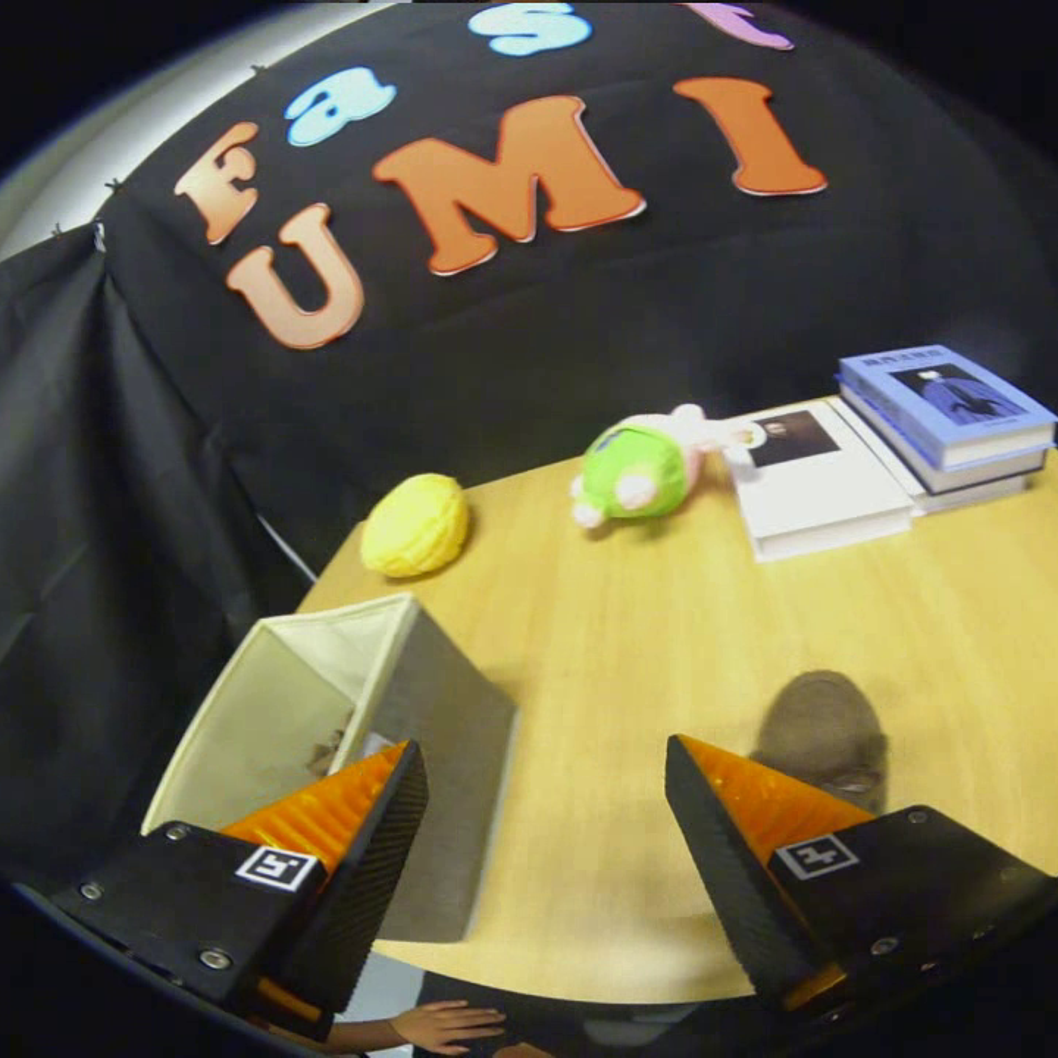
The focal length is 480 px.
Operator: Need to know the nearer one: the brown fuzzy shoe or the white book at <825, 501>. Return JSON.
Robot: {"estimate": "brown fuzzy shoe"}
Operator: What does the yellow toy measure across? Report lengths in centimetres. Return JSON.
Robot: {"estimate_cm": 14.3}
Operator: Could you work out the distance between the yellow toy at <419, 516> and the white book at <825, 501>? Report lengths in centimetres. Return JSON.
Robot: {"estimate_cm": 48.2}
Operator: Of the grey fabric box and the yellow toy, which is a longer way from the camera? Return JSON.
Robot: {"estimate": "yellow toy"}
